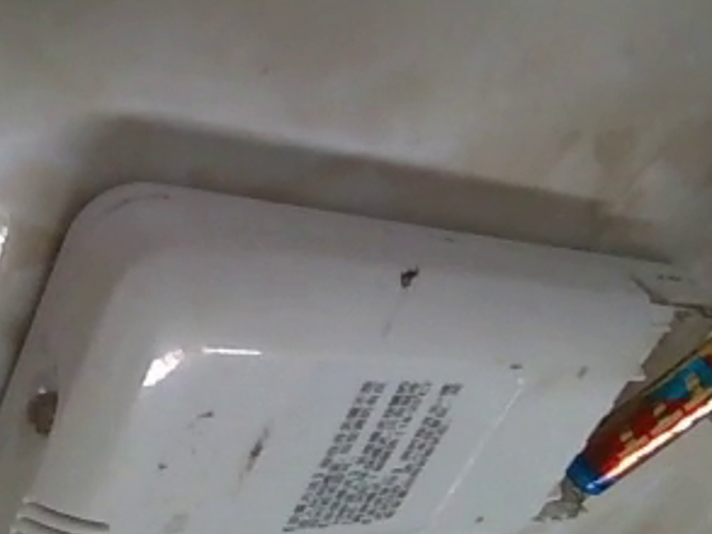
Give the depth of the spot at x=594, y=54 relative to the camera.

0.140 m

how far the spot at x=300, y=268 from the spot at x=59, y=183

0.028 m

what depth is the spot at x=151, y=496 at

0.109 m

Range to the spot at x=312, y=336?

0.109 m

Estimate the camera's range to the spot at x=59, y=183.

0.099 m

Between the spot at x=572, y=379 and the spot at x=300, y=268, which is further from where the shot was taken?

the spot at x=572, y=379

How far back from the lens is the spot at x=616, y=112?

0.151 m

